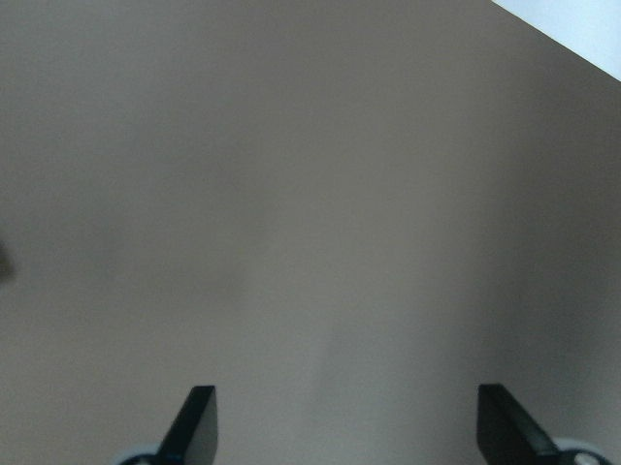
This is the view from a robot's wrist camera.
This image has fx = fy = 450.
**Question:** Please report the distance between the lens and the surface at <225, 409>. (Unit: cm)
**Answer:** 20.5 cm

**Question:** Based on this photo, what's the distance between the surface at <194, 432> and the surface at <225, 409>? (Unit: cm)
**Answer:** 9.9 cm

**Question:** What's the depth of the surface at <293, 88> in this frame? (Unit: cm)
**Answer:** 27.5 cm

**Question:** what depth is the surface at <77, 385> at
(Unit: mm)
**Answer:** 192 mm

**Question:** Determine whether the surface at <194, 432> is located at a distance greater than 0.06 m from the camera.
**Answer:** yes

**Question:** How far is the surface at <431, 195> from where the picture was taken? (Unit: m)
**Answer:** 0.278 m

